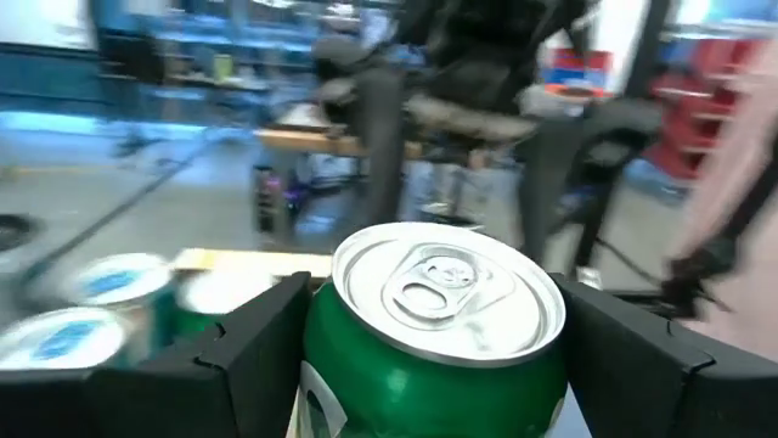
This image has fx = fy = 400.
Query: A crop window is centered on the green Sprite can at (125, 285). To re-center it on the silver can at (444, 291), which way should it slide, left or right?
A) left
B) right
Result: B)
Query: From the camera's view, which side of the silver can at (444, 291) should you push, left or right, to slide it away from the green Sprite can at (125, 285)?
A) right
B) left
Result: B)
